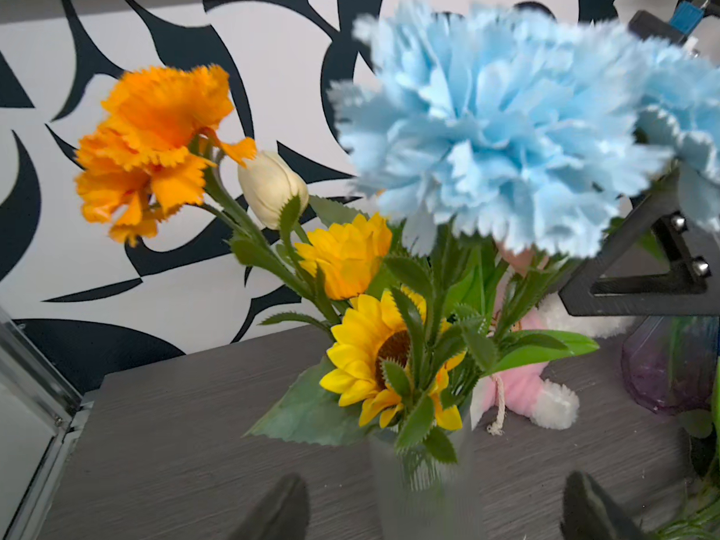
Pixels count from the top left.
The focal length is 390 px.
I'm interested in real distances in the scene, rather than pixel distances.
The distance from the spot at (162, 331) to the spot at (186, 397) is 9 centimetres.
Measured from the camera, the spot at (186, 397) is 52 centimetres away.
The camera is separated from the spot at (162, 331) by 56 centimetres.
